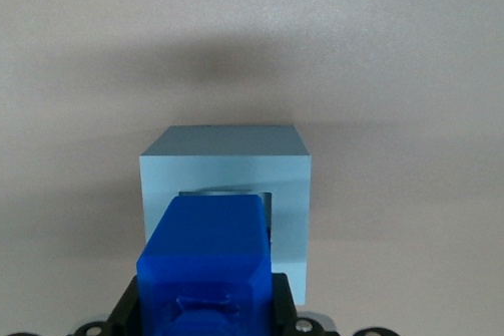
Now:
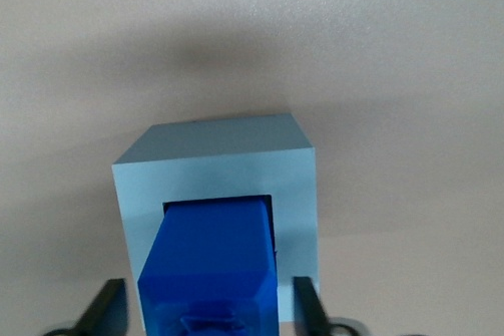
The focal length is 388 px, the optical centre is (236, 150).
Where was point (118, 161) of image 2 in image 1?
[144, 154]
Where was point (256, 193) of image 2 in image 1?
[258, 190]
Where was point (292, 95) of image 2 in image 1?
[298, 108]
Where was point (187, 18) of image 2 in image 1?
[215, 30]
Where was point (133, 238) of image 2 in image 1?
[151, 216]
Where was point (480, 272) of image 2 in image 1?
[449, 282]
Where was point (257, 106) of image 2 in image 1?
[267, 114]
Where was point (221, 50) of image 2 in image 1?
[241, 61]
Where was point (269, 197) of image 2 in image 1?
[269, 194]
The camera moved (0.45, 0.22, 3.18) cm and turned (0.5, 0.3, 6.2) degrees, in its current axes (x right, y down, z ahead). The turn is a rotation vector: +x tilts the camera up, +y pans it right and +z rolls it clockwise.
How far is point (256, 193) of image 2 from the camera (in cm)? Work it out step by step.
Match in image 1: (258, 190)
Lens distortion: small
With the camera's turn undone = (258, 190) rotated by (-0.5, -0.3, -6.2) degrees = (260, 191)
Disparity in x = 260 - 256 = 4 px, too small to triangulate
Estimated depth ≈ 17.6 cm
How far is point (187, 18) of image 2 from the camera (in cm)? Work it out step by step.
Match in image 1: (215, 30)
Lens distortion: small
With the camera's turn undone = (215, 30) rotated by (-0.5, -0.3, -6.2) degrees = (200, 37)
Disparity in y = 37 - 18 = 19 px
Pixels from centre = 37 - 150 = -113 px
Depth = (focal length · move down - pixels from centre · move ahead) / disparity = (388 · 0.22 - (-113) · 3.18) / 19 = (85.36 - (-359.34)) / 19 = 444.7 / 19 = 23.4 cm
